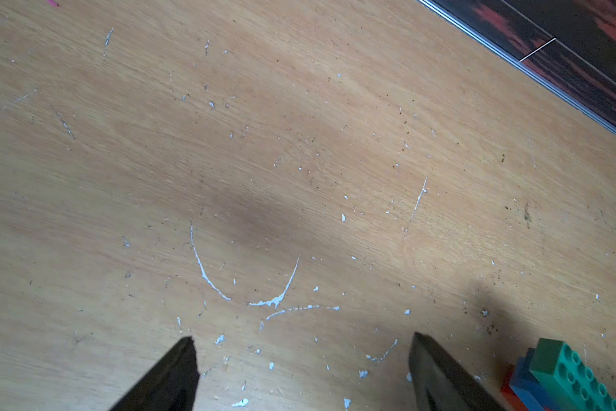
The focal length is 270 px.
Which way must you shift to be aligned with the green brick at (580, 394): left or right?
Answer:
It's right for the green brick at (580, 394).
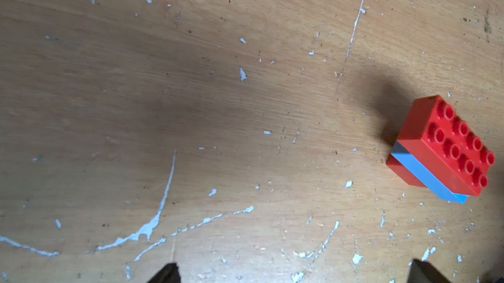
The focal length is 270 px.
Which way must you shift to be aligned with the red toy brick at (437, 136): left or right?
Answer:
It's right for the red toy brick at (437, 136).
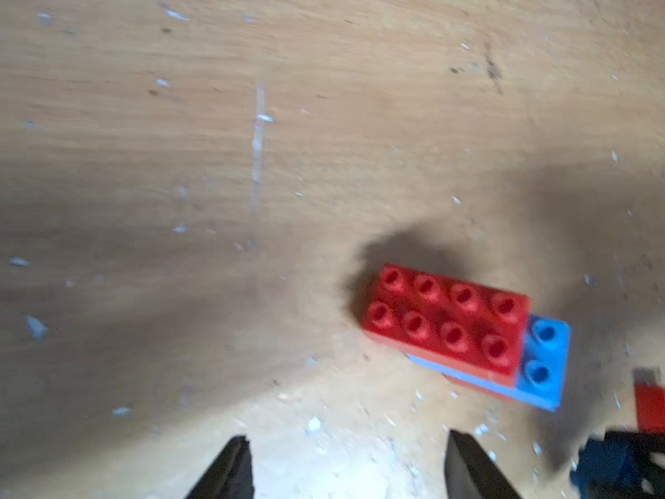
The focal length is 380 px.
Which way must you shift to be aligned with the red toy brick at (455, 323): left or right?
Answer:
It's right for the red toy brick at (455, 323).
